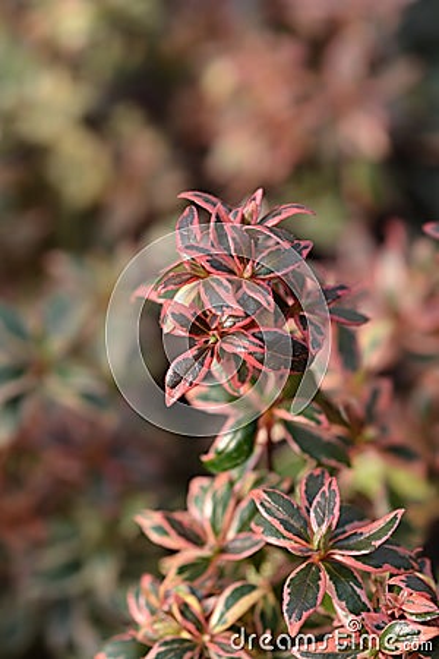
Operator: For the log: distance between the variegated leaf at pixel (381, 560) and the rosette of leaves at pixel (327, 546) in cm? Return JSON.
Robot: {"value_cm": 1.8}
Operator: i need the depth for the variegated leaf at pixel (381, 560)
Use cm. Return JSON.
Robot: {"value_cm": 44.4}
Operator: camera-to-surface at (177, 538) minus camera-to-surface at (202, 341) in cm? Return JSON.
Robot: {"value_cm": 6.9}
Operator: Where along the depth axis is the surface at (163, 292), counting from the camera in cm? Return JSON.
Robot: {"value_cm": 44.1}
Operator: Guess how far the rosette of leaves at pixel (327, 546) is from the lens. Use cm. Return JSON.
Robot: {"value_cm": 44.1}
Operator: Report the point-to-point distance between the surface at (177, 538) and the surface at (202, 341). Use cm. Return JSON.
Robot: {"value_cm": 10.0}
